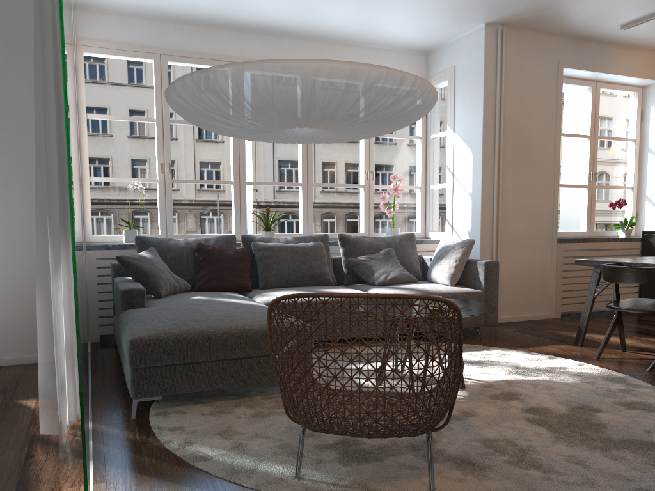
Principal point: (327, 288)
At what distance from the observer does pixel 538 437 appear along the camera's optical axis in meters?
2.48

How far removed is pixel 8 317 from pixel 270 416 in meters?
2.26

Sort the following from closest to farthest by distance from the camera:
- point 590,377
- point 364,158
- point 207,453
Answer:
point 207,453
point 590,377
point 364,158

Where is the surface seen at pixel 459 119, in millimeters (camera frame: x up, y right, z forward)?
(1661, 1304, 5583)

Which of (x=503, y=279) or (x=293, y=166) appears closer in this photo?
(x=503, y=279)

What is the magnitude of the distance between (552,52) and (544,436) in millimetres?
4383

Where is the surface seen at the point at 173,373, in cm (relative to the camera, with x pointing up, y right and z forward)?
(-43, -77, 283)

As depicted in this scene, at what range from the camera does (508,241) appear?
18.0 ft

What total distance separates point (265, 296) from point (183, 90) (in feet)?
6.09

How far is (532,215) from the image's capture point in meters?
5.59

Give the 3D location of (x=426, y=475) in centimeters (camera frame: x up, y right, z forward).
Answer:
(-70, 37, 210)

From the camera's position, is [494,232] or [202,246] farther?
[494,232]

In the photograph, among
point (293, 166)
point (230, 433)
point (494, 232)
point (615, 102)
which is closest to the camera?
point (230, 433)

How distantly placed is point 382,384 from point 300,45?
3.68m

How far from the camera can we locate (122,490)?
79.6 inches

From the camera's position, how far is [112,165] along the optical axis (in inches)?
2254

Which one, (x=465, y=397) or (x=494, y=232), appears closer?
(x=465, y=397)

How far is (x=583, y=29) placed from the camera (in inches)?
210

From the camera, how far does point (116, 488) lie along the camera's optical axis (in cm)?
204

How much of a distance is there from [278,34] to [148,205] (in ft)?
183

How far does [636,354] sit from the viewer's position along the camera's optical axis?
413 cm

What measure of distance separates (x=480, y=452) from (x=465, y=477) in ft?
0.86

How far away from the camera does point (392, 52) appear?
19.3ft
